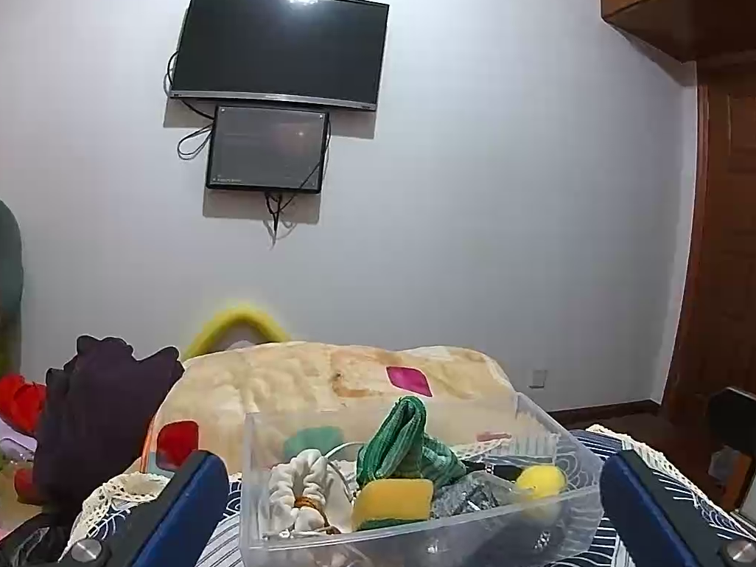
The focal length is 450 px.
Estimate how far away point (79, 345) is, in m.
0.731
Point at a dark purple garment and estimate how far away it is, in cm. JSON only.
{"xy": [99, 418], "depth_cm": 60.1}
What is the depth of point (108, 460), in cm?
56.7
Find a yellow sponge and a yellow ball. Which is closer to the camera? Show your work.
Yellow sponge: pixel (393, 503), depth ≈ 25.5 cm
Yellow ball: pixel (542, 482), depth ≈ 30.5 cm
Compare the depths: 25.5 < 30.5
Answer: yellow sponge
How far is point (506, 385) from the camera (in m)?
0.993
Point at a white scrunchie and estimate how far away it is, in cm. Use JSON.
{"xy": [305, 484], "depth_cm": 28.1}
